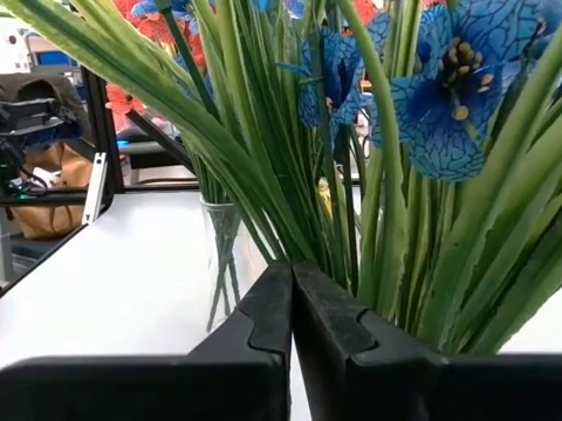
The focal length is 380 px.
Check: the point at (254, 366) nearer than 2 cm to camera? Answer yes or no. no
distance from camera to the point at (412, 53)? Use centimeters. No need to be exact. The depth is 10 cm.
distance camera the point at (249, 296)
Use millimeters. About 79 mm from the camera.
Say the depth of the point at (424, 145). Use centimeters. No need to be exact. The point at (424, 145) sits about 11 cm away.
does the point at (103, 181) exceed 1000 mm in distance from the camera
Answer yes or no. no
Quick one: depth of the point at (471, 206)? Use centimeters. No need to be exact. That's 10 cm.
